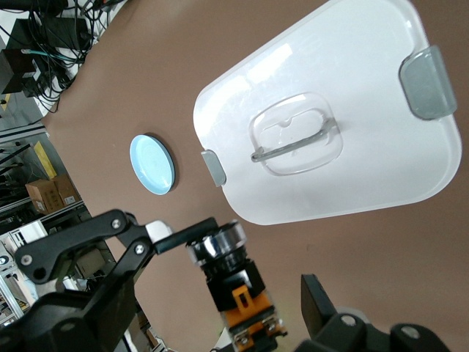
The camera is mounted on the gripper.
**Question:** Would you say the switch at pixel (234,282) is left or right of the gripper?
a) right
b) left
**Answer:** a

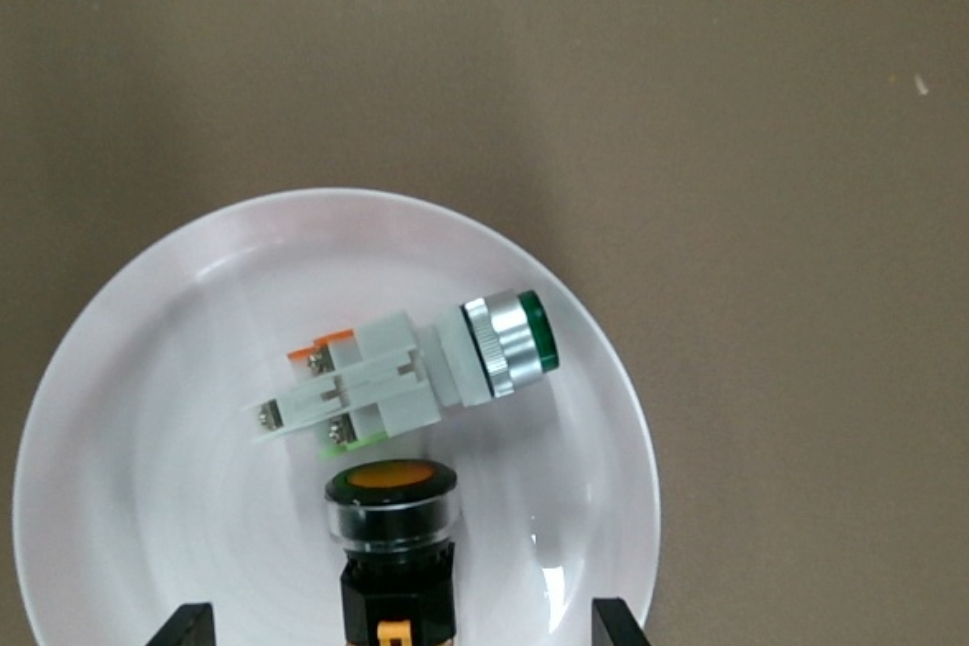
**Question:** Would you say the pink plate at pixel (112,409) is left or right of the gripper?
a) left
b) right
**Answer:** a

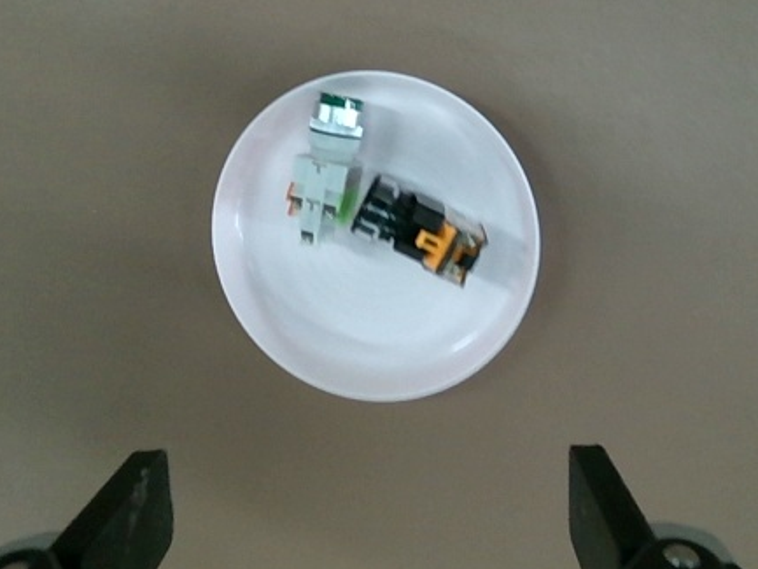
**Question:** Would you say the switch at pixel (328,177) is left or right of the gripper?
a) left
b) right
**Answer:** a

